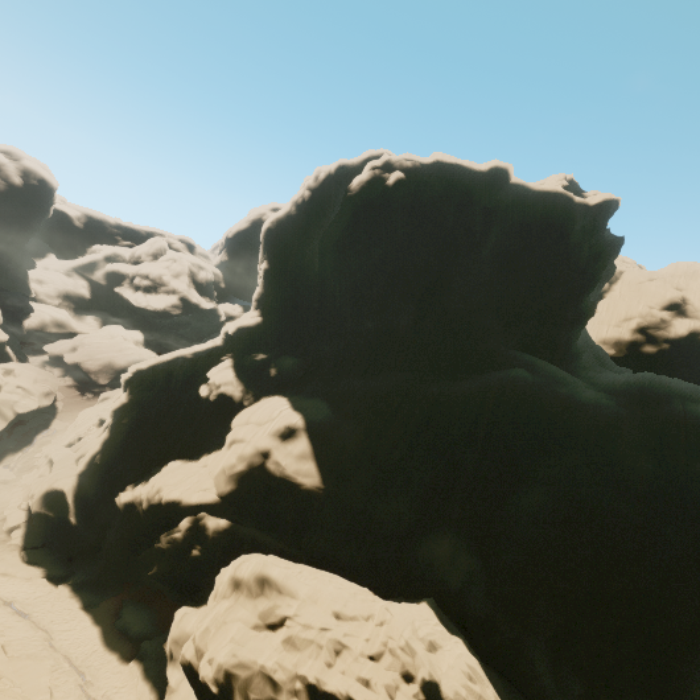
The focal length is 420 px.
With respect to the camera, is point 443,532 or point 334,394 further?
point 334,394

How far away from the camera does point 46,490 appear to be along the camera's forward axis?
37881 millimetres

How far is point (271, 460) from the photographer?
103 feet

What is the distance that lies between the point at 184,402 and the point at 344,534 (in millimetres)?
18942

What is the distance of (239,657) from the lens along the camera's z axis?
19139mm

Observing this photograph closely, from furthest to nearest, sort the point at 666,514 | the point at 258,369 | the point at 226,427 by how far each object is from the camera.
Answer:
1. the point at 258,369
2. the point at 226,427
3. the point at 666,514

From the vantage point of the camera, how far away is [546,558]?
27.1 metres

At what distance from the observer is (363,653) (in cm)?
2021

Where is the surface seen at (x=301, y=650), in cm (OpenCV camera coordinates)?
(-224, 1356, 1998)

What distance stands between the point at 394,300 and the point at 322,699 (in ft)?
96.1

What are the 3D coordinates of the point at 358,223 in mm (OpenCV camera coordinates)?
(702, -11182, 36609)

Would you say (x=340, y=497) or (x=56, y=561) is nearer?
(x=340, y=497)

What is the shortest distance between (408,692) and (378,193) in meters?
33.4

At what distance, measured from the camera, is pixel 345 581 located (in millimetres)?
24486

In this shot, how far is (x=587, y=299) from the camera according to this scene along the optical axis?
44068mm

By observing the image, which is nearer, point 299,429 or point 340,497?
point 340,497

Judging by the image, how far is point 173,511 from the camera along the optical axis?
30.9 meters

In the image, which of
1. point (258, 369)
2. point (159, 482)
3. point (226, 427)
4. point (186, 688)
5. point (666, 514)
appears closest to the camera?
point (186, 688)

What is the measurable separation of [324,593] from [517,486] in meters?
17.0

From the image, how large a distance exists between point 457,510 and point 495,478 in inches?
159

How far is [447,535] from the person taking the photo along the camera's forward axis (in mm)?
30378

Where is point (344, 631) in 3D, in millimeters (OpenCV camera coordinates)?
(-335, 13154, 20711)

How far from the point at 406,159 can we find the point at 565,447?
89.4 ft
